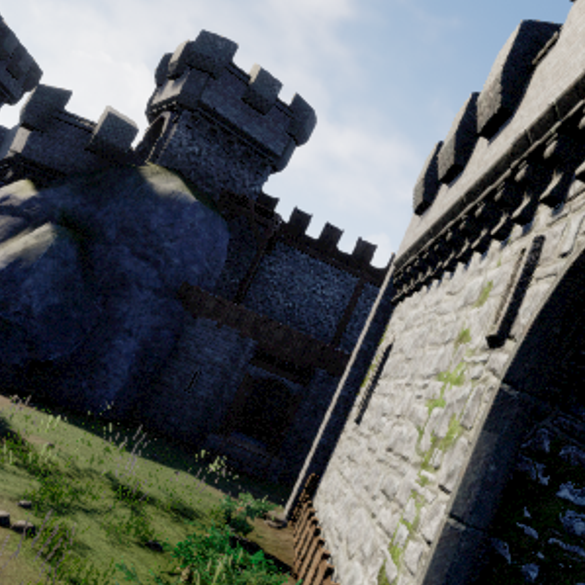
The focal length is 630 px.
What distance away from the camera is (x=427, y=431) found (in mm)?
9137

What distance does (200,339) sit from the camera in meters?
26.7

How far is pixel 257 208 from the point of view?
31635 millimetres

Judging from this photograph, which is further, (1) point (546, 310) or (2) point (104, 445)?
(2) point (104, 445)

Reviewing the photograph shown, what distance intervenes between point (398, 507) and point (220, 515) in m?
8.24

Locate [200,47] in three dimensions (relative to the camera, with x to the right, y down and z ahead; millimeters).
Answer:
(-3883, -11290, 31055)

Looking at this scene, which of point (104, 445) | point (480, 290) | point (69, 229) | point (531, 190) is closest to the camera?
point (531, 190)

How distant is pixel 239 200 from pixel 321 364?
9763 mm

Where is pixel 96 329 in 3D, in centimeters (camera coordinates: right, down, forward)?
(-687, 144, 2509)

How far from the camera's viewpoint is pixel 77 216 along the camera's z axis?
27.2 m

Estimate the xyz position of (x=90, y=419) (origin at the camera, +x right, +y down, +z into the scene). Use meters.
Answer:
(-6.50, 4.36, 22.92)

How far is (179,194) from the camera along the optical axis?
94.1 ft

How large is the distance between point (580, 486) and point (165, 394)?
21796mm

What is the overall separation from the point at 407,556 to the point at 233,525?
807cm

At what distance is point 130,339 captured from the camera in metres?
25.4

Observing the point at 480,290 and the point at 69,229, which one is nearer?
the point at 480,290

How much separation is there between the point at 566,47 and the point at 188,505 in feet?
43.0

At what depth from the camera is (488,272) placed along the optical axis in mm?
9675

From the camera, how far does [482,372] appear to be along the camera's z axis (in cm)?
766

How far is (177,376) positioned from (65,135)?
39.1 feet

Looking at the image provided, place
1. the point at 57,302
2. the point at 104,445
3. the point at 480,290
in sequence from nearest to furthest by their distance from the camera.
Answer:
1. the point at 480,290
2. the point at 104,445
3. the point at 57,302

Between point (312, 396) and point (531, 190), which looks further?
point (312, 396)

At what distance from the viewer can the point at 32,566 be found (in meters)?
9.78
